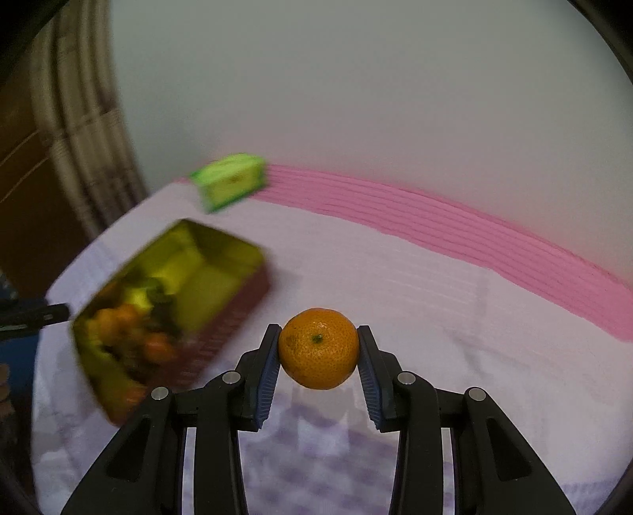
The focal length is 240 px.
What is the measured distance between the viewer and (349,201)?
0.397m

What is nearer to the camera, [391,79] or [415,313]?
[415,313]

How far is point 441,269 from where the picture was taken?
278mm

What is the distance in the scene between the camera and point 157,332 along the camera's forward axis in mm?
213

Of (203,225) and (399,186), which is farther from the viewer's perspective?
(399,186)

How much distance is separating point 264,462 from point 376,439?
3.60 inches

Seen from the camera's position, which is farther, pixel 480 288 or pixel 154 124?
pixel 154 124

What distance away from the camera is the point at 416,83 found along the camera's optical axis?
28.3cm

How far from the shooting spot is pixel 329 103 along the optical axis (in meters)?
0.380

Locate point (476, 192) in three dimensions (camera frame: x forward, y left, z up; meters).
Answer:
(0.343, -0.278, 0.130)

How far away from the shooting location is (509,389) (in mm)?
158

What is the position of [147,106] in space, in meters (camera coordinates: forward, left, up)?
(0.612, 0.650, 0.617)

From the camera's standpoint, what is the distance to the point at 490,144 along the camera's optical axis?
28.0 centimetres

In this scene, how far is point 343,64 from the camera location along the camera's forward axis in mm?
314

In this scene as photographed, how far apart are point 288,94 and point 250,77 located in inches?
4.46

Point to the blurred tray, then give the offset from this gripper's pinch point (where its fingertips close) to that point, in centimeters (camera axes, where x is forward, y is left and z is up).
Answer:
[237,305], offset (9.4, 7.7, 0.0)

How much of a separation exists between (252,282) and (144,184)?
121.5cm

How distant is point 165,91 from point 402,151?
765 mm
